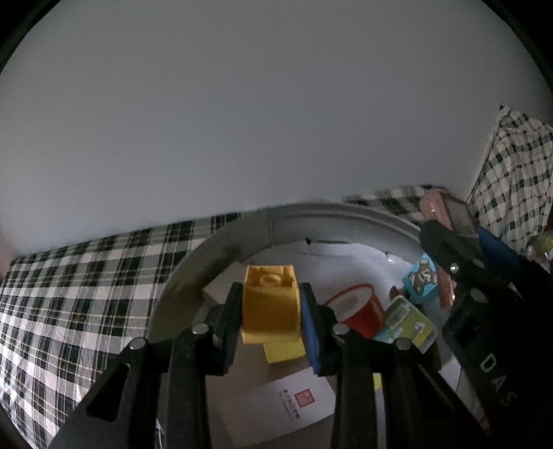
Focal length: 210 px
**Check if the chunky yellow plastic block at pixel (269, 300) is closer to camera than the cartoon bear at pixel (421, 279). (yes/no)**
Yes

**Report the depth value at the pale yellow block at pixel (283, 350).**
5.3 inches, roughly.

**What distance separates the red stamp at pixel (305, 398) from the camera?**
I'd say 4.2 inches.

**Does the green-and-white flat pack at pixel (404, 324) fall at a range of less than 2 inches from the camera? (yes/no)**
No

**please estimate depth for the red paper cup at pixel (363, 311)**
Maybe 5.1 inches.

